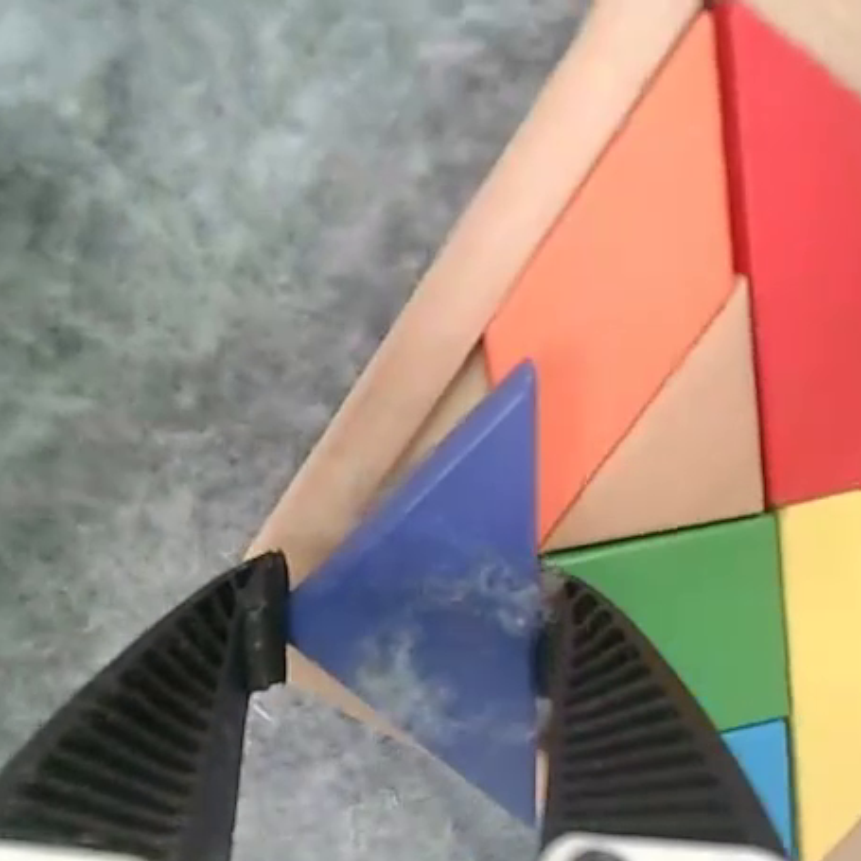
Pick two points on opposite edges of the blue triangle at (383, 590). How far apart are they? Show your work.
Actual span ~ 3.3 cm
Endpoints: (296, 588), (534, 594)
Span in the image = sqrt((534 - 296)**2 + (594 - 588)**2) = 238 px
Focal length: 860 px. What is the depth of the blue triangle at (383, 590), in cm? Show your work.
Distance from the camera = focal length * actual span / span in the image = 860 * 3.3 / 238 = 11.9 cm
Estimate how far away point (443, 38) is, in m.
0.120
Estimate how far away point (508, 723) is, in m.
0.118
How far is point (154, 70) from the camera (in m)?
0.120
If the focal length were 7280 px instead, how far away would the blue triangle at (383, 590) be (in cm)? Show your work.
Distance from the camera = focal length * actual span / span in the image = 7280 * 3.3 / 238 = 100.9 cm
